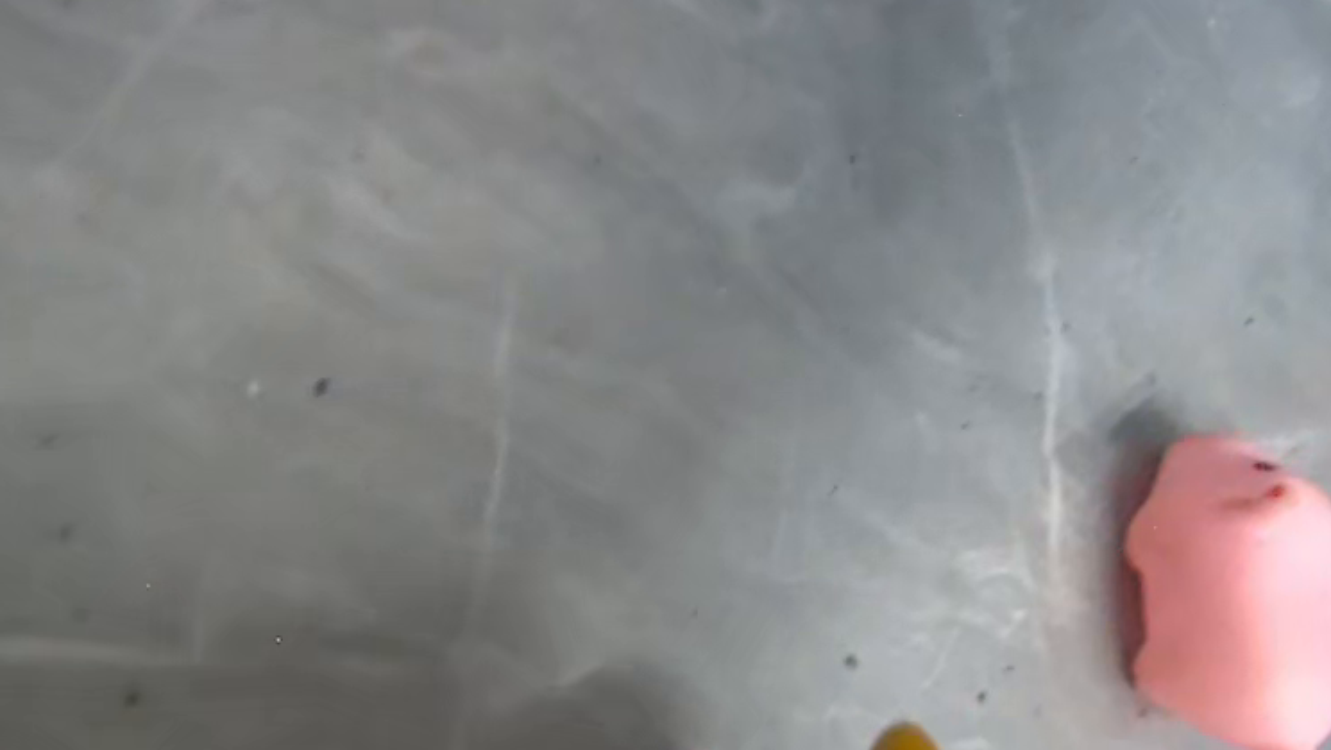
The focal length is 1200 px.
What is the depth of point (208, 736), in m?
0.115
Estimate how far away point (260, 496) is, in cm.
12.2
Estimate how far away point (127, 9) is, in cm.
12.3
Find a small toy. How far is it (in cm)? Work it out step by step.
Position in the image: (1247, 553)
Endpoints: (1184, 721), (1306, 482)
Span in the image = sqrt((1306 - 1184)^2 + (721 - 482)^2) = 268 px
Real span: about 3.9 cm
Depth = focal length * real span / span in the image = 1200 * 3.9 / 268 = 17.5 cm
